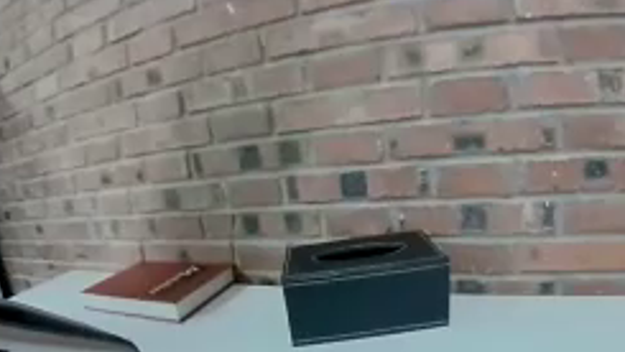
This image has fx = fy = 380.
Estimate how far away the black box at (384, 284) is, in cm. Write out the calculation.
Real span ~ 19.0 cm
Endpoints: (287, 297), (446, 276)
Span in the image = sqrt((446 - 287)**2 + (297 - 276)**2) = 160 px
Distance from the camera = focal length * real span / span in the image = 380 * 19.0 / 160 = 45.1 cm
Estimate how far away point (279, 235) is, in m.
0.642
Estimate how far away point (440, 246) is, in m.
0.553
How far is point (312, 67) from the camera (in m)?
0.552
